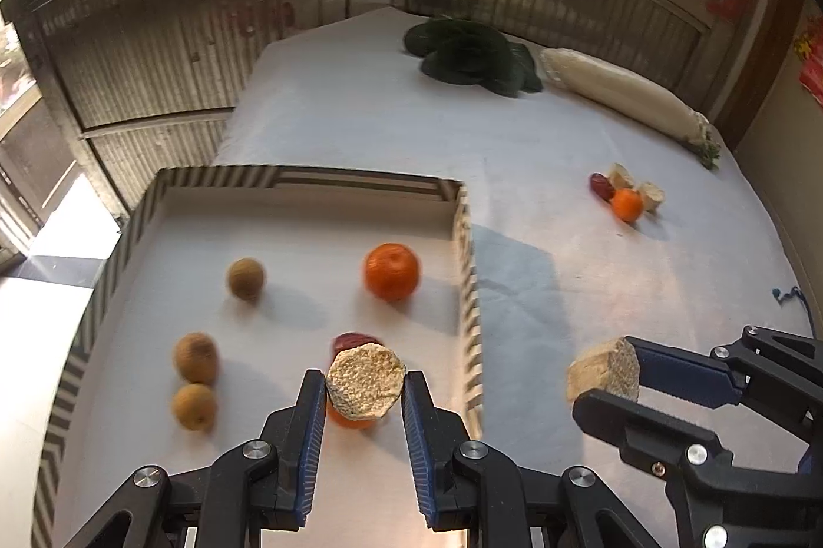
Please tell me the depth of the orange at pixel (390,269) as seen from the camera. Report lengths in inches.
7.9 inches

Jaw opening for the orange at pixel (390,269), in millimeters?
32 millimeters

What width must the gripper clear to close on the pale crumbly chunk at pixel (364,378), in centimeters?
2.5 centimeters

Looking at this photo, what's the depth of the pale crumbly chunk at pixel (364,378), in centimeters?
11.8 centimeters

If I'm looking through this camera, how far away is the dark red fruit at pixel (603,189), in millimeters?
274 millimeters

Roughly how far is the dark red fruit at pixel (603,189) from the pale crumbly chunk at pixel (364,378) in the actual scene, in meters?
0.302 meters

